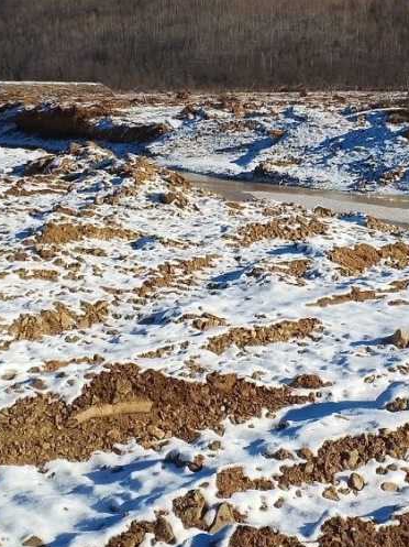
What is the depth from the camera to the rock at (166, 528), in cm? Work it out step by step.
Edge pixels: (160, 515), (169, 544)
Real size parallel to the image plane ~ 17.0 cm
Size in the image = sqrt((169 - 160)**2 + (544 - 515)**2) = 30 px
Focal length ~ 670 px
Distance = focal length * real size / size in the image = 670 * 17.0 / 30 = 379.7 cm
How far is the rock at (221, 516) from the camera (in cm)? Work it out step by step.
Edge pixels: (208, 529), (235, 515)
Real size parallel to the image plane ~ 17.6 cm
Size in the image = sqrt((235 - 208)**2 + (529 - 515)**2) = 30 px
Distance = focal length * real size / size in the image = 670 * 17.6 / 30 = 393.1 cm
